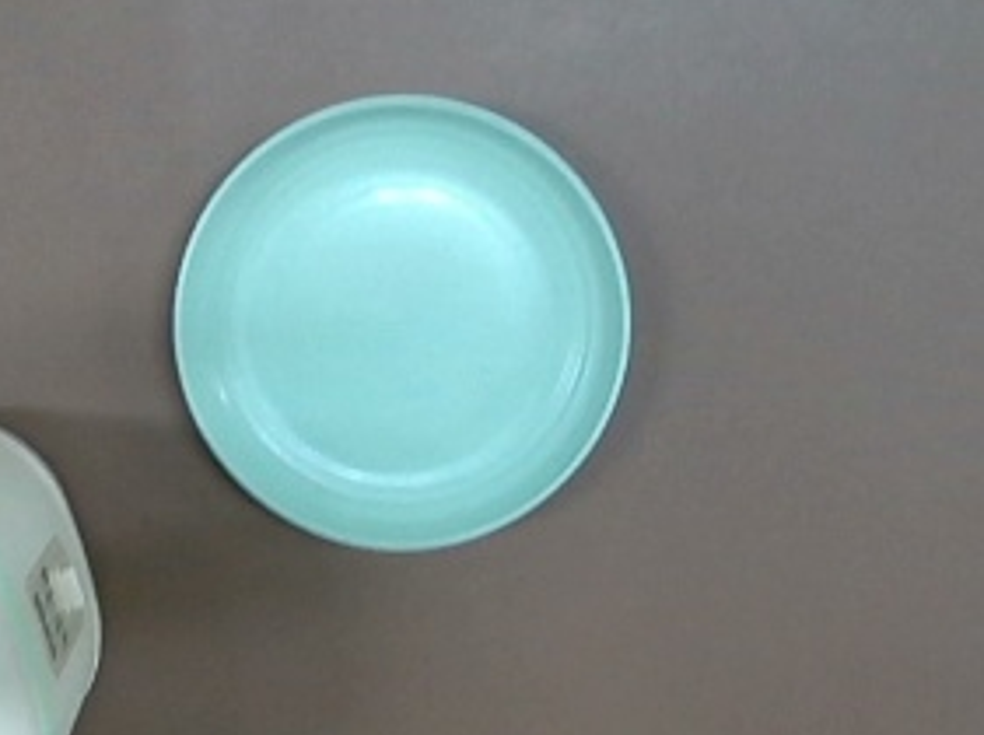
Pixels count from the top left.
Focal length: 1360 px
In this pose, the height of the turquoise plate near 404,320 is 0.7 inches.
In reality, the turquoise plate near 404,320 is 7.8 inches wide.
